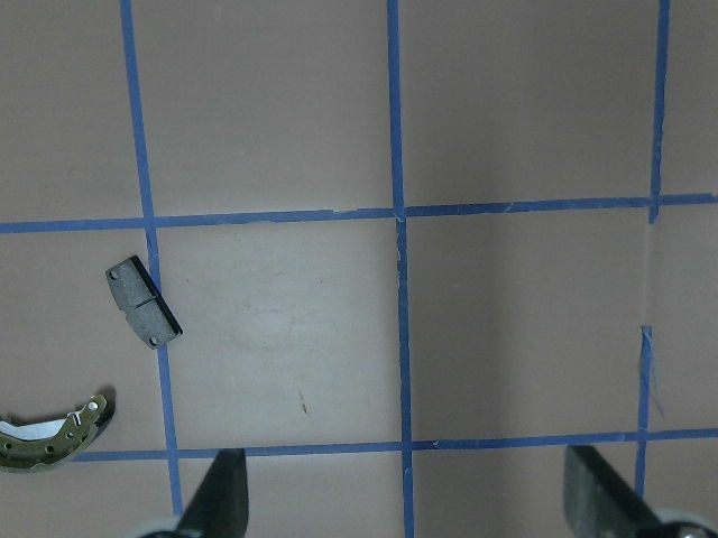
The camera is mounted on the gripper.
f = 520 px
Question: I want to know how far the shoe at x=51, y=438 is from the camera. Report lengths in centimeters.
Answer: ~51.3 centimeters

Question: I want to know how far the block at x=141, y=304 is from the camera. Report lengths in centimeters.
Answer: ~50.2 centimeters

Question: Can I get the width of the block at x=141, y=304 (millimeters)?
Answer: ~41 millimeters

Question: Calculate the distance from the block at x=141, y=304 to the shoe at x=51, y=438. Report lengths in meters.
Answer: ~0.165 meters

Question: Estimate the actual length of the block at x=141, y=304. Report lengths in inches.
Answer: ~3.5 inches

